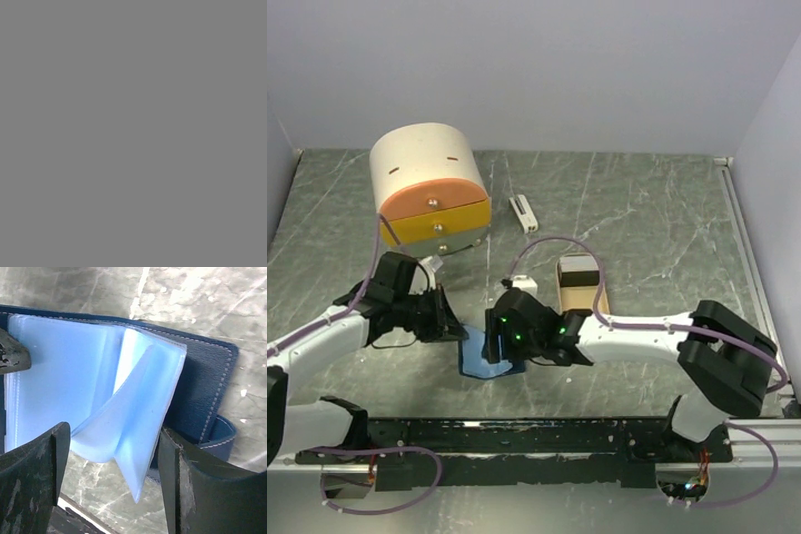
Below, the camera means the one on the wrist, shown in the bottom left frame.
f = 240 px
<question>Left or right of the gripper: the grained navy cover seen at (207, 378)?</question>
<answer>right</answer>
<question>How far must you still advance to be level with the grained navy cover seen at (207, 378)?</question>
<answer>0.023 m</answer>
